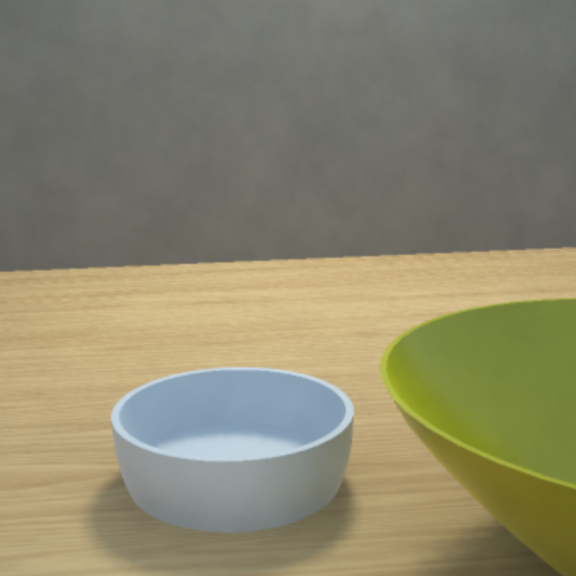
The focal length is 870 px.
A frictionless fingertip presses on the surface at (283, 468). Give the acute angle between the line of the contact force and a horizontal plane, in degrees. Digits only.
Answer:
2
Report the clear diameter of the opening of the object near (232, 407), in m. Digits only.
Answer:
0.116
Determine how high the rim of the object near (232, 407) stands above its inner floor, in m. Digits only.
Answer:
0.032
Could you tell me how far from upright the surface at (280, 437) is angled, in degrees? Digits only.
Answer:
90
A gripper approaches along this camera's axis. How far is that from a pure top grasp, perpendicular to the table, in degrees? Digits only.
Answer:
75
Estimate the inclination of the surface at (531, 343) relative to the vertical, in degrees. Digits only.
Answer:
37
